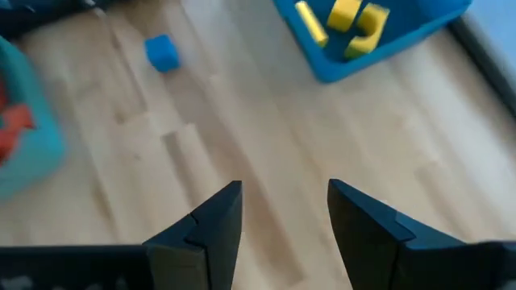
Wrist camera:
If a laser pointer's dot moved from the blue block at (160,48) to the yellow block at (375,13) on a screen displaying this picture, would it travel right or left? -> right
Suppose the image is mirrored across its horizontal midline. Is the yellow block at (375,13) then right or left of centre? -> right
